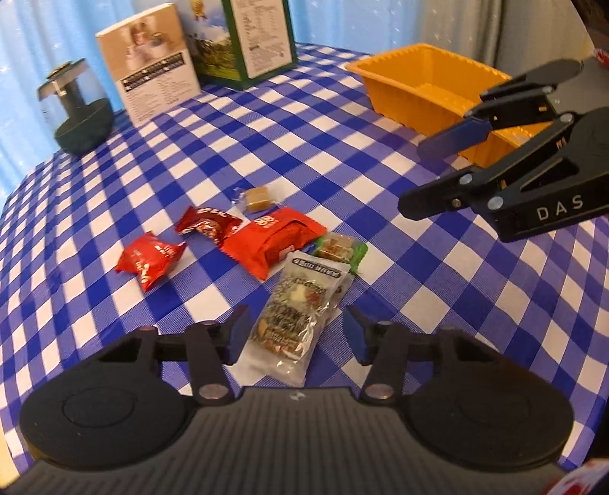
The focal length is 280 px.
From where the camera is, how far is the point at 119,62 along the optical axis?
30.6 cm

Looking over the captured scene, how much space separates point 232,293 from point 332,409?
0.508 ft

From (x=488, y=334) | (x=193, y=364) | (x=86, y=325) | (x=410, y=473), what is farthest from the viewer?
(x=86, y=325)

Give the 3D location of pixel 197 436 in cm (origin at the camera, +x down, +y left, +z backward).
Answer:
(3.9, 2.0, -4.4)

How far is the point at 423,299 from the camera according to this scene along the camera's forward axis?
7.07 inches

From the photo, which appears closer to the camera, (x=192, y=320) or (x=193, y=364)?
(x=193, y=364)

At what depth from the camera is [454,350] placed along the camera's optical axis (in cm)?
7.1

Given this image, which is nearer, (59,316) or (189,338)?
(189,338)

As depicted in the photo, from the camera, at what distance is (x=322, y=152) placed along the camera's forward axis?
0.285 meters

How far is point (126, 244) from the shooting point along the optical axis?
0.238 meters

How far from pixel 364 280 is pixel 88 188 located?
360 mm

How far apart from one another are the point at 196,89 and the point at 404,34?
0.826 meters

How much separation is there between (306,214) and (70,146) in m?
0.430

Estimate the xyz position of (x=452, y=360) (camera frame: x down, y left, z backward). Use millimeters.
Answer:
(34, -44, -67)

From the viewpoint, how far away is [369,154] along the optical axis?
276 mm

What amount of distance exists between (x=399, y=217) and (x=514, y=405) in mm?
193

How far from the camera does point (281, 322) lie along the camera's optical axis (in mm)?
162

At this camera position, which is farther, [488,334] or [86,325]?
[86,325]

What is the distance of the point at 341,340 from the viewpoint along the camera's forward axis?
0.561 ft

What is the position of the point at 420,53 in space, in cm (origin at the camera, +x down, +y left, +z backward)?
(-29.0, -19.3, -34.1)

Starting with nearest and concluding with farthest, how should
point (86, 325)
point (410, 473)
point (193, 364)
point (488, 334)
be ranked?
point (410, 473) → point (193, 364) → point (488, 334) → point (86, 325)

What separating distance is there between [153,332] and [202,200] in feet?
0.635

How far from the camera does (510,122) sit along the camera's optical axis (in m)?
0.125
